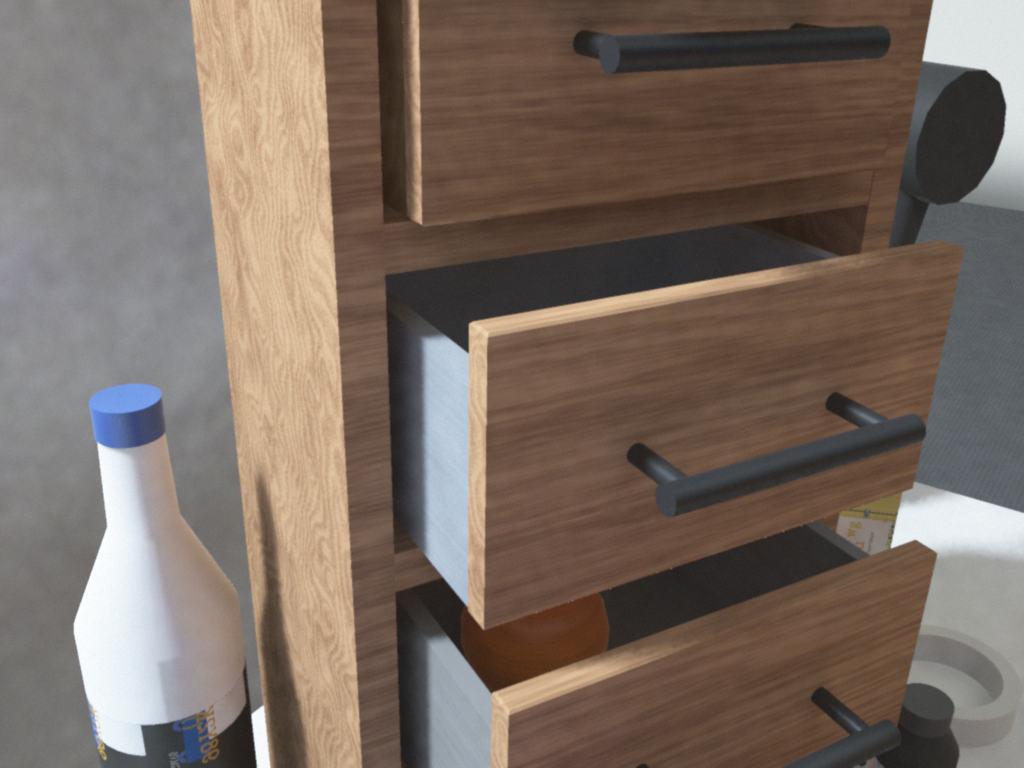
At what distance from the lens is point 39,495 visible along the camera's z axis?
80.2 centimetres

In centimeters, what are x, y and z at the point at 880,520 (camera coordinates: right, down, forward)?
(25.3, 9.4, 69.6)

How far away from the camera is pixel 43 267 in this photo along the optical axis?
0.755 meters

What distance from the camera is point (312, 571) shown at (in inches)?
16.94

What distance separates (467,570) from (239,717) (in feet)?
0.732

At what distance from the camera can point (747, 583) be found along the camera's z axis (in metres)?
0.532

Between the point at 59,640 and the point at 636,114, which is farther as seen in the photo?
the point at 59,640

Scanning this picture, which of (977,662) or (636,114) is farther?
(977,662)

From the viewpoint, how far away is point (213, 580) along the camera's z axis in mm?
482

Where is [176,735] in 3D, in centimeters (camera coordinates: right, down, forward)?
(-15.9, 16.6, 47.9)

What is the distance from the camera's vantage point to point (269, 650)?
548 millimetres

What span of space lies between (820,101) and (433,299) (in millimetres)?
196

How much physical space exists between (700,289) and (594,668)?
5.42 inches

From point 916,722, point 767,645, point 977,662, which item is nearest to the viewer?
point 767,645

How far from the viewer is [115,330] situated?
82.2 cm

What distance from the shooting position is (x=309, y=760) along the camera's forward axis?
0.509 m

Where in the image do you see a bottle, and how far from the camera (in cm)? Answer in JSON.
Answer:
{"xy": [157, 611], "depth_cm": 45.9}

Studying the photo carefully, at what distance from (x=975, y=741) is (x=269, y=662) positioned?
1.525ft
